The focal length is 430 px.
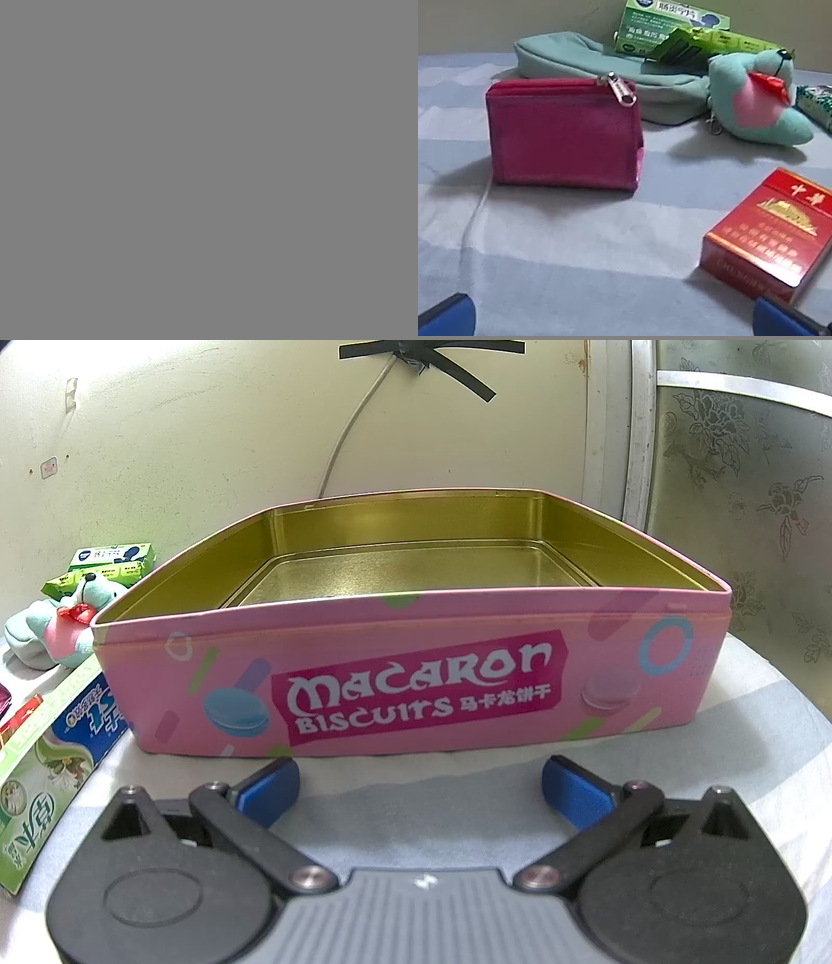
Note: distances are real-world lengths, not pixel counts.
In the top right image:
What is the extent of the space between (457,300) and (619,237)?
0.405 ft

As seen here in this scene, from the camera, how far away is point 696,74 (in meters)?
0.383

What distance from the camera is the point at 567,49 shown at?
42.3 centimetres

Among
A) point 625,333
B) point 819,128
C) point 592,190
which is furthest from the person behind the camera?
point 819,128

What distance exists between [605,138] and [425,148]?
15.6 centimetres

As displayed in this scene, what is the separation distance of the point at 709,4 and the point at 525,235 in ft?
1.169

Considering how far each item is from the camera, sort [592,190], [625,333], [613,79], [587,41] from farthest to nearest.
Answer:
[587,41], [592,190], [613,79], [625,333]

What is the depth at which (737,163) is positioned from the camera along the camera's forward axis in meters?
0.295

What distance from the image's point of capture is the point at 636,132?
9.79 inches

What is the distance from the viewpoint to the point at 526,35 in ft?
1.620

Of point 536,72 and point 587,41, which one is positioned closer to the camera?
point 536,72

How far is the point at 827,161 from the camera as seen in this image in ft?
0.996

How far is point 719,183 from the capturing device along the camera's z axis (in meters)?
0.274

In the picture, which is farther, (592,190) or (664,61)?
(664,61)

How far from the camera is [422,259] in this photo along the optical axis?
0.698ft

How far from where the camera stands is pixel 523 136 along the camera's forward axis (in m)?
0.252

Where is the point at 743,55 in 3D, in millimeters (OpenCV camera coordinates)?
(94, -90, 324)

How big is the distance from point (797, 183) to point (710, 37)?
0.166 meters

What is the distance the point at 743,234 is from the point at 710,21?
0.316 m

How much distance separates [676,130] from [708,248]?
0.477ft

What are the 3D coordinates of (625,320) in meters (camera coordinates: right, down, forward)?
(0.001, 0.069, 0.186)

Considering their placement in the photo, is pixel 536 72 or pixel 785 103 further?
pixel 536 72

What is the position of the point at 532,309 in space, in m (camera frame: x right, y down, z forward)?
(-0.043, 0.066, 0.190)
